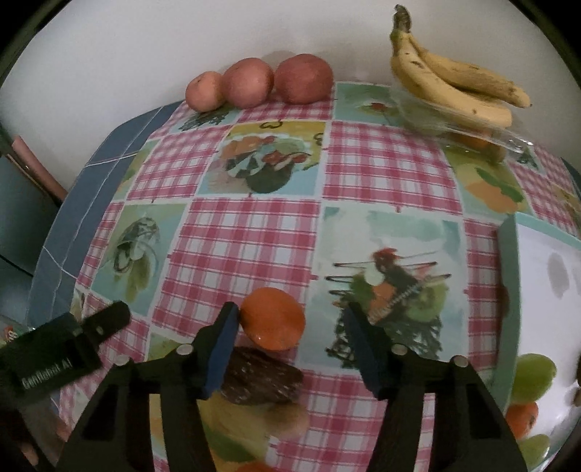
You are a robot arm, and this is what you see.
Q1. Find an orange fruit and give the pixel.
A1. (272, 318)

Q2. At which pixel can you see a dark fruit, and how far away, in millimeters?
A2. (261, 378), 104 millimeters

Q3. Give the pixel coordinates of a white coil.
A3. Not in the image.

